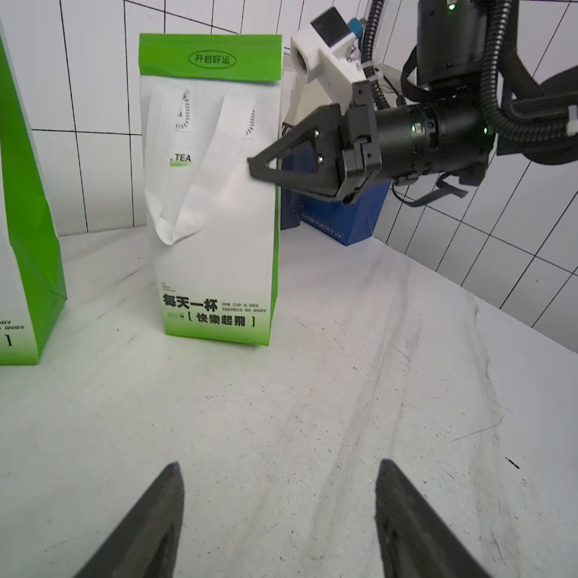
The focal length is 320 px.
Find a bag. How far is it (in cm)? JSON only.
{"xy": [211, 79], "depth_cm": 26.5}
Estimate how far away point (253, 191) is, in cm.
29.0
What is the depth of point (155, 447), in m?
0.260
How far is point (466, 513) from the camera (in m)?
0.272
